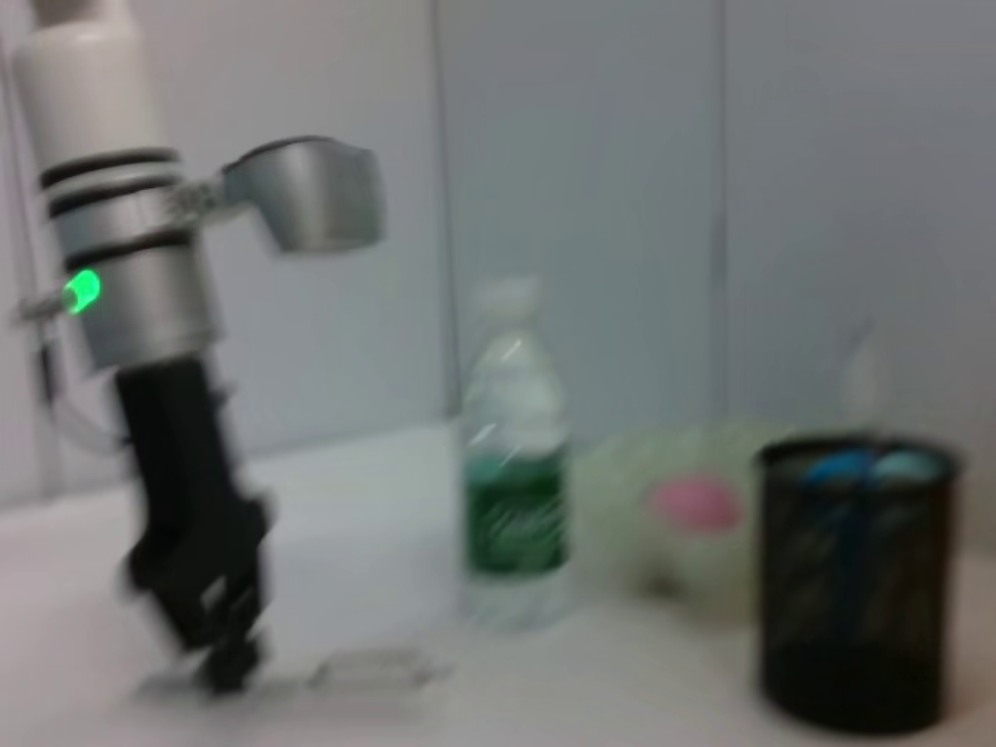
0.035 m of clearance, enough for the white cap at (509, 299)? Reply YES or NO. YES.
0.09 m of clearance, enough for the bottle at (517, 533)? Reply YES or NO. YES.
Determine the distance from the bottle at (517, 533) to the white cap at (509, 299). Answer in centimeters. 12.0
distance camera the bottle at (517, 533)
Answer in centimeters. 48.2
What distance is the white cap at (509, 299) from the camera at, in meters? 0.481
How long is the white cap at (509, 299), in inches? 1.2
